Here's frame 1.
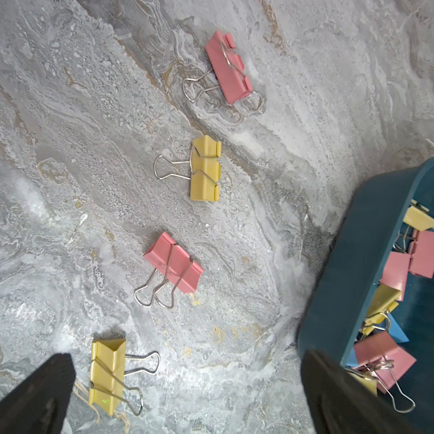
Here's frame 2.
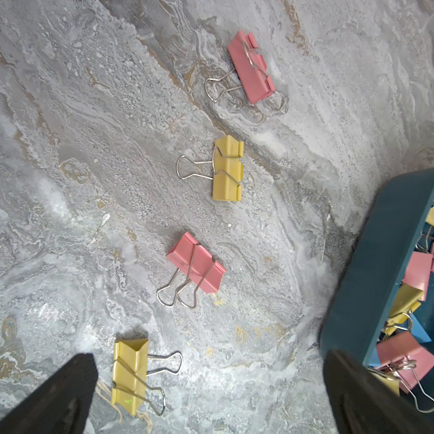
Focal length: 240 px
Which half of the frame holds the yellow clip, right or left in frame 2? left
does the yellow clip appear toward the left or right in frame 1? left
